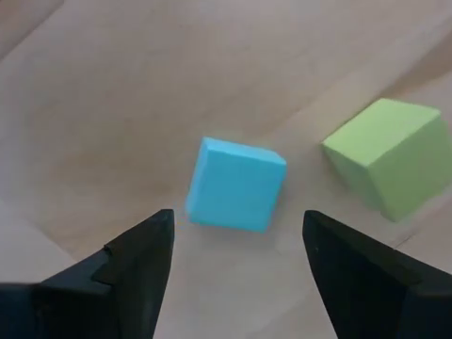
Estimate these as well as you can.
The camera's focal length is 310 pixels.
Coming at the yellow-green cube at (394, 155) from the side opposite the gripper: is that from the right or left in the image?
right
Suppose I rotate this shot 90° clockwise to make it portrait. Will the yellow-green cube at (394, 155) sit higher or lower in the frame than the teal cube at (235, 184)?
lower
